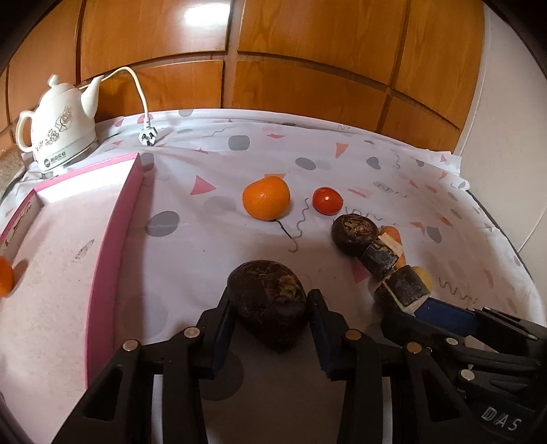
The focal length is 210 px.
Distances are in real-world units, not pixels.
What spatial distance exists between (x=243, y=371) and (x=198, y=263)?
0.08 m

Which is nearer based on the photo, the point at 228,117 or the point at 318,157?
the point at 318,157

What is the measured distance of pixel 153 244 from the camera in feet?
0.46

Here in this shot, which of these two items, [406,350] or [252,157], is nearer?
[406,350]

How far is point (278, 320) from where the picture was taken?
0.09 metres

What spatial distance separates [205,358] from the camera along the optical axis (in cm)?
6.5

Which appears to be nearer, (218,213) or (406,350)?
(406,350)

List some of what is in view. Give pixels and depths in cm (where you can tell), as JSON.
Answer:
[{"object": "dark round root", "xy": [267, 304], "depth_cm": 8.9}, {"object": "white kettle", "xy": [58, 130]}, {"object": "pink box", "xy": [116, 239], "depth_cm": 11.8}, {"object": "desk", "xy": [191, 260], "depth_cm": 13.6}, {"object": "tomato", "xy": [327, 200], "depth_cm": 19.4}]

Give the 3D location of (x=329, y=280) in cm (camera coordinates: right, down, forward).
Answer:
(4.1, 3.1, 14.4)

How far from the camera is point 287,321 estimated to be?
0.292 feet

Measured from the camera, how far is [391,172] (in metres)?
0.33

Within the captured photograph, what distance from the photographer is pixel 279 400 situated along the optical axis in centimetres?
8.3

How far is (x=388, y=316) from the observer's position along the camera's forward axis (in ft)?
0.34

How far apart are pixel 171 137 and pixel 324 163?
25.9 cm

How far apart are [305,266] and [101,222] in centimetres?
18.3

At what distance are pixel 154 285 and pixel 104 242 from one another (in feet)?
0.14

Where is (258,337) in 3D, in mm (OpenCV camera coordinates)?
(-6, 50, 97)

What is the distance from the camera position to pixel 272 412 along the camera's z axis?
3.03 inches
